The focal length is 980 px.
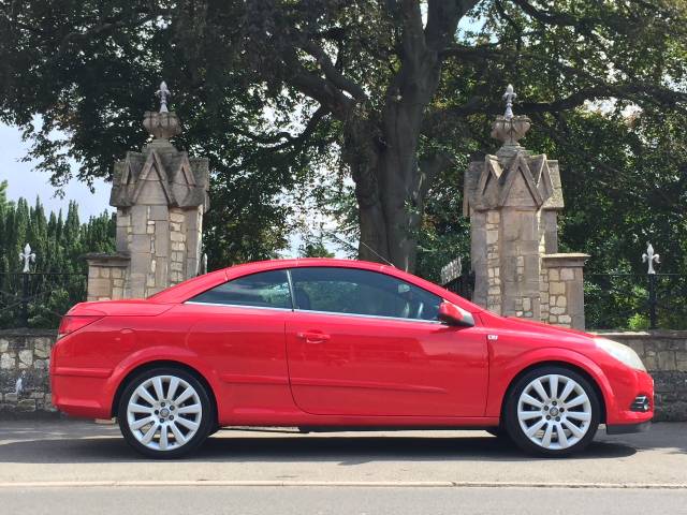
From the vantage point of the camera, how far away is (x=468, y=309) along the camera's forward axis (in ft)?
25.5

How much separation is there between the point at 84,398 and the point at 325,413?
1.86 metres

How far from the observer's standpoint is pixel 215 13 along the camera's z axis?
16.5 m

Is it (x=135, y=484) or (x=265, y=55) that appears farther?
(x=265, y=55)

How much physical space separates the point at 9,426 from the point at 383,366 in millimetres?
5326

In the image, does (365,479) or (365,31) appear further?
(365,31)

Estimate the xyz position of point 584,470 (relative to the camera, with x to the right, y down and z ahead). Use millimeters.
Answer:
(1730, 1529, 7055)

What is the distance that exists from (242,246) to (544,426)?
17.4m

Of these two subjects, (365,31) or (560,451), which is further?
(365,31)

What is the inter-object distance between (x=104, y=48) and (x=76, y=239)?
910 inches

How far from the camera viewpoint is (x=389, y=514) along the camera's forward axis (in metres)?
5.49

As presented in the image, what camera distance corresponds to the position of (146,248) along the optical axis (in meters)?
12.7

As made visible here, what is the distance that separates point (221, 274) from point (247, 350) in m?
0.74

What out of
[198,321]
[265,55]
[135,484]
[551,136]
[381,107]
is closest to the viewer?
[135,484]

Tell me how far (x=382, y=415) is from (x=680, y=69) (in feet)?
54.1

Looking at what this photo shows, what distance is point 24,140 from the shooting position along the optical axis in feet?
74.6

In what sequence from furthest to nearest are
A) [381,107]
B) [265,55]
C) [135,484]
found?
1. [381,107]
2. [265,55]
3. [135,484]

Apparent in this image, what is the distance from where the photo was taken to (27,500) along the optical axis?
5949 mm

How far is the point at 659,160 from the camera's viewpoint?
66.7 ft

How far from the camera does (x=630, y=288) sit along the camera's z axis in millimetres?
18344

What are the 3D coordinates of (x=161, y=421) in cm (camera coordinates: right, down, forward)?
(-137, 124, 742)

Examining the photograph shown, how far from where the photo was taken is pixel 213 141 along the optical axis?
23.1 m

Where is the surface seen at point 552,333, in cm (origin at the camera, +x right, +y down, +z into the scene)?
(165, 60, 777)
